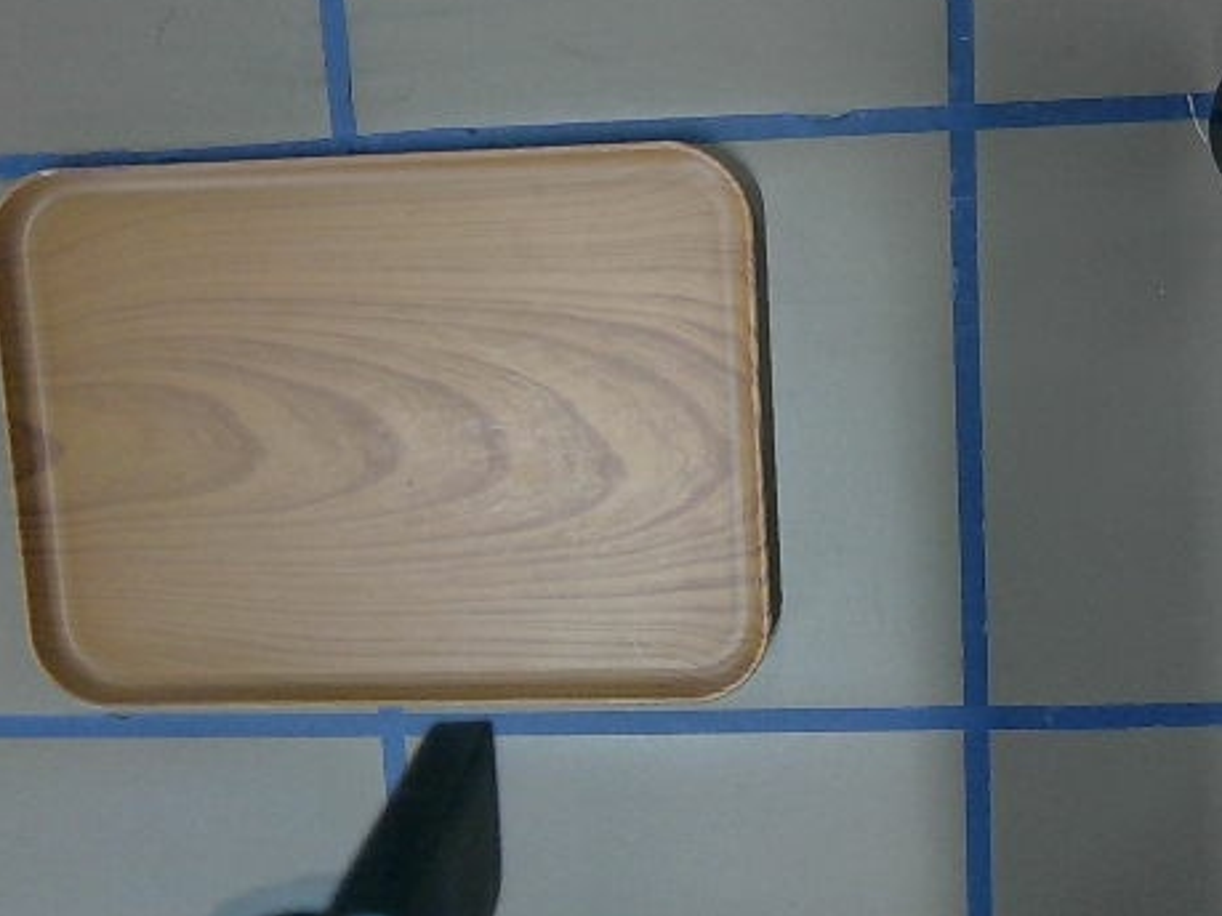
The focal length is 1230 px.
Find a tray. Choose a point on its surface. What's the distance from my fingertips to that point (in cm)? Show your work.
Where the fingertips would meet: at (864, 747), depth ≈ 16.0 cm
Tray: at (384, 432), depth ≈ 50.1 cm
Ahead = object depth - fingertip depth = 50.1 - 16.0 = 34.1 cm
Right of the fingertips ≈ -17.0 cm
Down from the fingertips ≈ -0.4 cm
Straight-line distance = sqrt(ahead^2 + right^2 + down^2) = sqrt(34.1^2 + (-17.0)^2 + (-0.4)^2) = 38.1 cm
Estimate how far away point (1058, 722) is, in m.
0.498
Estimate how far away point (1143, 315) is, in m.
0.477
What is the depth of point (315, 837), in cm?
52.6
